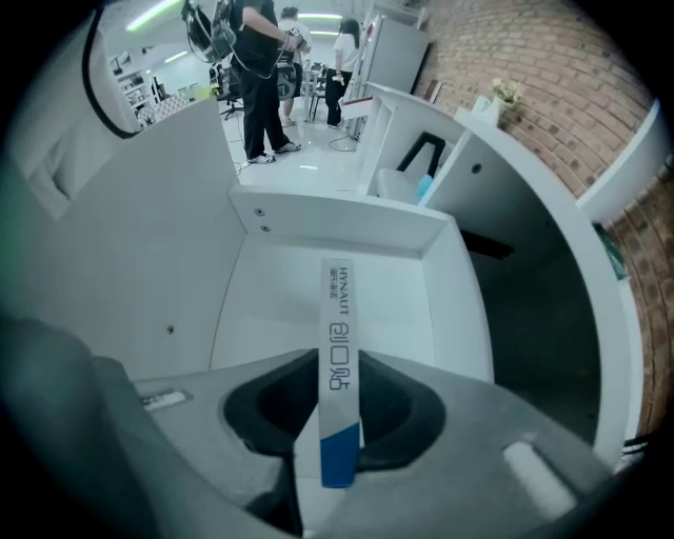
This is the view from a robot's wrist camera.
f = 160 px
<question>Estimate the real-world distance between the surface at <434, 146> and the open drawer at <335, 230>. Measure in millimeters. A rough figure will do.</question>
<answer>~718 millimetres</answer>
<question>At what distance from the camera does the open drawer at <335, 230> appear (millimeters)? A rough figure will do.</question>
<answer>~224 millimetres</answer>
<question>Figure out whether the surface at <377, 302> or the surface at <197, 333> is nearer the camera.</question>
<answer>the surface at <197, 333></answer>
<question>How far does the camera sit from the surface at <275, 174> (millimeters)? A rough figure will do.</question>
<answer>~1227 millimetres</answer>
<question>How far does the surface at <434, 146> lie from the point of view of this shot (millimeters)? A rough figure will do.</question>
<answer>~538 millimetres</answer>
<question>Is the surface at <294, 154> or the surface at <395, 215> the nearer one?</question>
<answer>the surface at <395, 215></answer>
<question>distance camera the surface at <305, 207>
Measure in millimeters. A rough figure will do.</question>
<answer>~189 millimetres</answer>
<question>What is the direct line distance between the surface at <197, 333> and the surface at <305, 207> (millimeters)? A rough figure will do.</question>
<answer>~187 millimetres</answer>
